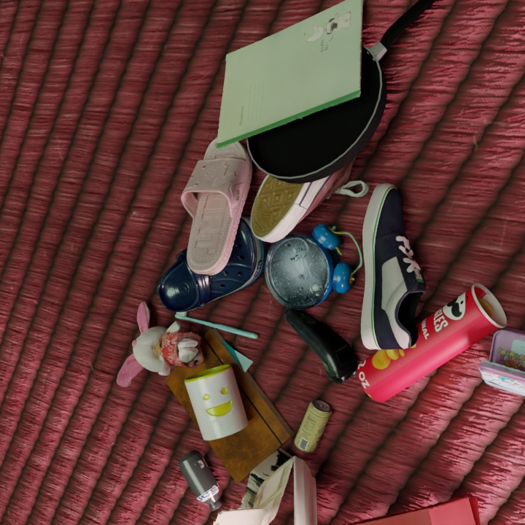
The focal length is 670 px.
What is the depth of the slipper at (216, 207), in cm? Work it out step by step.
Opposite edges: (234, 142), (197, 273)
True span parallel to the image plane ≈ 21.4 cm
Apparent span = √((234 - 197)² + (273 - 142)²) = 136 px
Distance = focal length · true span / apparent span = 670 · 21.4 / 136 = 105.4 cm
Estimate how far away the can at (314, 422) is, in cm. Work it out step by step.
Opposite edges: (323, 400), (301, 451)
True span parallel to the image plane ≈ 8.9 cm
Apparent span = √((323 - 301)² + (451 - 400)²) = 56 px
Distance = focal length · true span / apparent span = 670 · 8.9 / 56 = 106.5 cm
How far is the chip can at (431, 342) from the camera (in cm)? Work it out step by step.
Opposite edges: (362, 385), (498, 299)
True span parallel to the image plane ≈ 22.8 cm
Apparent span = √((498 - 362)² + (385 - 299)²) = 161 px
Distance = focal length · true span / apparent span = 670 · 22.8 / 161 = 94.9 cm
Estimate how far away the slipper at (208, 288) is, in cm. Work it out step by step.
Opposite edges: (160, 300), (263, 242)
True span parallel to the image plane ≈ 19.8 cm
Apparent span = √((263 - 160)² + (300 - 242)²) = 118 px
Distance = focal length · true span / apparent span = 670 · 19.8 / 118 = 112.4 cm
